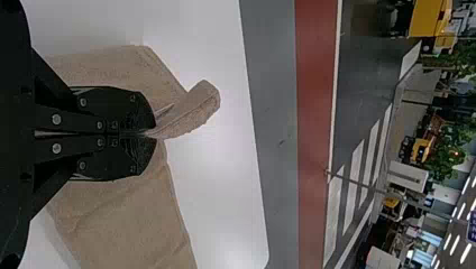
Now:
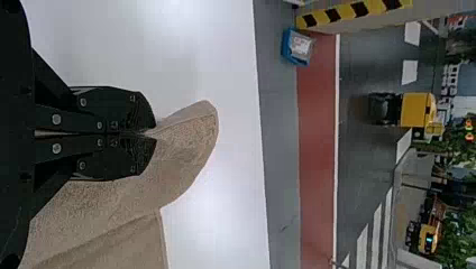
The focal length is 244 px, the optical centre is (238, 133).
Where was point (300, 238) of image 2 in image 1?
[297, 151]
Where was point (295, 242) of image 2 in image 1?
[293, 155]
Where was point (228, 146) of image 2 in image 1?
[196, 20]
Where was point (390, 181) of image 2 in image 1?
[390, 98]
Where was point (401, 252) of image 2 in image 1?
[393, 163]
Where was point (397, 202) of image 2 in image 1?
[396, 119]
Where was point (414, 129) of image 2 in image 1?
[424, 42]
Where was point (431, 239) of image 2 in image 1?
[423, 150]
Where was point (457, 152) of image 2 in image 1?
[465, 65]
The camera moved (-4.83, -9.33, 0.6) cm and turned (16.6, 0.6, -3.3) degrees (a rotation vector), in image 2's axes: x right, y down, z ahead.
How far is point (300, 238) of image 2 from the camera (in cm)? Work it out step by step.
Match in image 1: (297, 151)
Lens distortion: small
With the camera's turn undone = (297, 151) rotated by (-16.6, -0.6, 3.3) degrees = (295, 229)
Disparity in y = 229 - 238 = -9 px, too small to triangulate
Depth by eye ≈ 247.1 cm
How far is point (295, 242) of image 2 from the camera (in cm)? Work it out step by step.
Match in image 1: (293, 155)
Lens distortion: small
With the camera's turn undone = (293, 155) rotated by (-16.6, -0.6, 3.3) degrees = (291, 234)
Disparity in y = 234 - 242 = -8 px, too small to triangulate
Depth by eye ≈ 241.1 cm
